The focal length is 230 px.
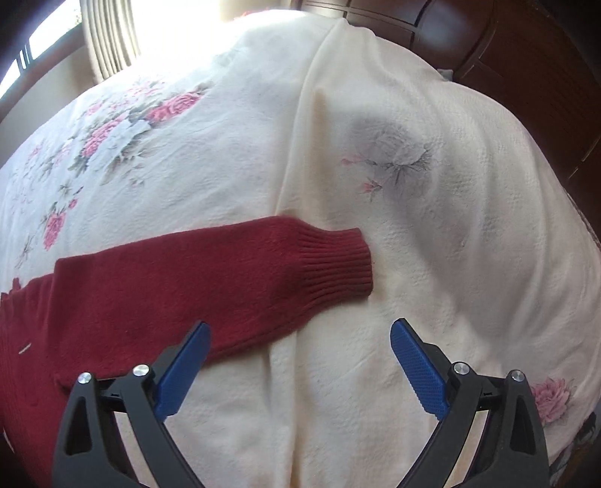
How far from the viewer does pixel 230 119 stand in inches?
11.08

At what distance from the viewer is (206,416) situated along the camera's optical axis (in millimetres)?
140

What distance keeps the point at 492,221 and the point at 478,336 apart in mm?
116

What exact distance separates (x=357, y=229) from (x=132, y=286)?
0.739ft

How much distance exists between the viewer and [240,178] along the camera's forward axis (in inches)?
9.32

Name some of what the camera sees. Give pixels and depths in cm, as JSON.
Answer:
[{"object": "ribbed cuff", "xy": [334, 259], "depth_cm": 19.5}]

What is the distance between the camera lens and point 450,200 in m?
0.179

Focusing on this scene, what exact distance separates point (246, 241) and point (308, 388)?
0.436 ft

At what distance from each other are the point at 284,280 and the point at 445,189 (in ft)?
0.564

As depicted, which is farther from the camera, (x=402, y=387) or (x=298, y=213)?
(x=298, y=213)

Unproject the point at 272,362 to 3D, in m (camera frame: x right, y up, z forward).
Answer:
(-0.021, -0.081, 0.161)

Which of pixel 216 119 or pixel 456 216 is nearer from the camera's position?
pixel 456 216

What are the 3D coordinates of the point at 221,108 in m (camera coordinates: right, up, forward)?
(-0.125, 0.233, 0.296)

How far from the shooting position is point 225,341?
165 millimetres

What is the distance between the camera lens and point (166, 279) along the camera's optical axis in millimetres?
185

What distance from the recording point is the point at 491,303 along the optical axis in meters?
0.167

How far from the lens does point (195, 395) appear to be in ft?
0.482

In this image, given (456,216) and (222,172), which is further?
(222,172)
